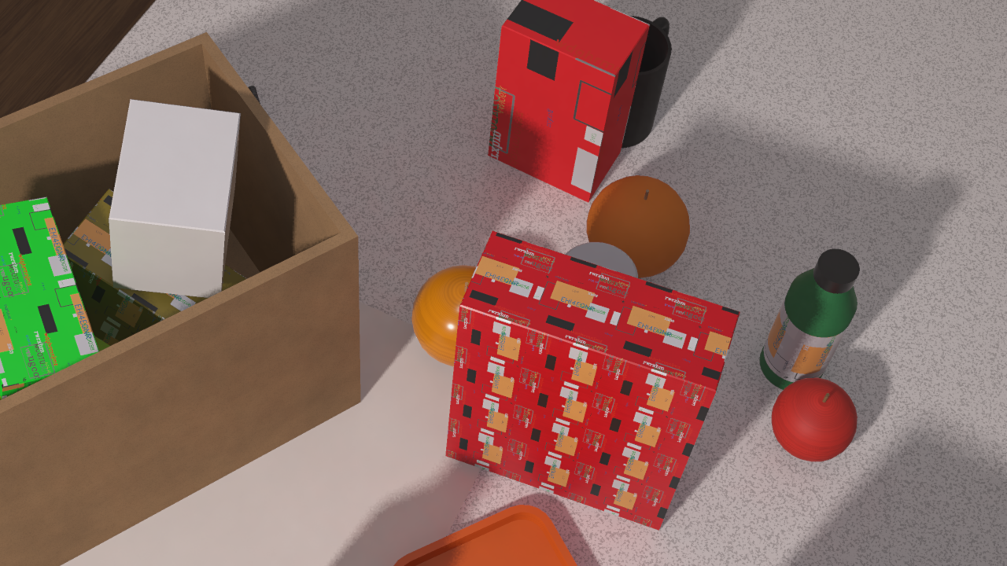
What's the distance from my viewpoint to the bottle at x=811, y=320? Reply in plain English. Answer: Roughly 104.3 centimetres.
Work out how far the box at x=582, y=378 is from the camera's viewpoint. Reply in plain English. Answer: Looks like 91.6 centimetres.
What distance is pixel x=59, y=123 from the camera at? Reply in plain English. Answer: Maybe 96.1 centimetres.
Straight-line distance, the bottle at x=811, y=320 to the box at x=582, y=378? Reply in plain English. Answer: Just about 21.7 centimetres.
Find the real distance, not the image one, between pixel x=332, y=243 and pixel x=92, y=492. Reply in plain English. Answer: Just about 23.7 centimetres.
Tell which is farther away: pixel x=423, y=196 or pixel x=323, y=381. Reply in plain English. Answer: Looks like pixel x=423, y=196.
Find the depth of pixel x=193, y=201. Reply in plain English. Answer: About 88.7 centimetres from the camera.
